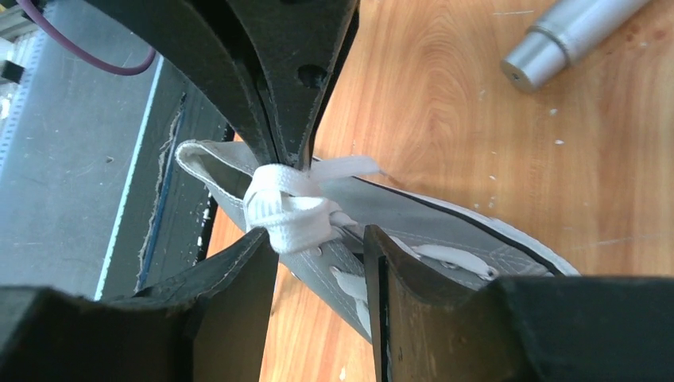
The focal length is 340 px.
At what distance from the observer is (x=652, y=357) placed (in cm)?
2.9

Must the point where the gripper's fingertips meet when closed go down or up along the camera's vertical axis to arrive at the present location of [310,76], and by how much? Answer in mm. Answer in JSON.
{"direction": "up", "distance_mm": 46}

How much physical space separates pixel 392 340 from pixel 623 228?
0.152 m

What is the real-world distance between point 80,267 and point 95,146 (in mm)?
142

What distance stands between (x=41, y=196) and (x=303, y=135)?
498 mm

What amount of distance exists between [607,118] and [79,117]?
545 mm

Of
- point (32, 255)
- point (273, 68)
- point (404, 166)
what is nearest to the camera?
point (273, 68)

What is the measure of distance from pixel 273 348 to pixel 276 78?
205mm

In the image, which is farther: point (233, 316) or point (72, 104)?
point (72, 104)

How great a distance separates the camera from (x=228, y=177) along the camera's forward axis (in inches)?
7.67

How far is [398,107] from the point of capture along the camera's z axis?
23.1 centimetres

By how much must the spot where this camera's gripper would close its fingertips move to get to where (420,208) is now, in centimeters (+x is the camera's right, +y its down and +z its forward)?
(5.2, -0.7, 3.3)

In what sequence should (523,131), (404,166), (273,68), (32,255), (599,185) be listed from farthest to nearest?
(32,255) → (404,166) → (523,131) → (599,185) → (273,68)

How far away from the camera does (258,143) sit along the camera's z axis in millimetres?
112

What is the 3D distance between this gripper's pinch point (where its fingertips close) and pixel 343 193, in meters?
0.053

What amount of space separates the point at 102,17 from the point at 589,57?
22.72 inches

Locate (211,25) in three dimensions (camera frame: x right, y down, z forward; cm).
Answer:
(-2.4, -3.2, 6.7)

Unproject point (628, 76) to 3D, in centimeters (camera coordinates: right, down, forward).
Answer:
(15.2, -5.8, 17.4)

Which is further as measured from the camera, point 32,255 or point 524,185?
point 32,255

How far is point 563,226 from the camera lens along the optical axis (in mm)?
172

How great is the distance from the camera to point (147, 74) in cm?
38.4

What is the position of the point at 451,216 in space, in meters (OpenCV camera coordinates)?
(0.061, 0.014, 0.175)

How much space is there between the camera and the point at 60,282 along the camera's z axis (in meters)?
0.370

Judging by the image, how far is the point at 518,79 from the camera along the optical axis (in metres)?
0.186

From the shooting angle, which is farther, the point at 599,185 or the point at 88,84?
the point at 88,84

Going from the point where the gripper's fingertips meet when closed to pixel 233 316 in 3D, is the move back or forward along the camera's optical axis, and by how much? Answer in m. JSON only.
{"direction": "back", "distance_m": 0.068}

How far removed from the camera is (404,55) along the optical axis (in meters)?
0.239
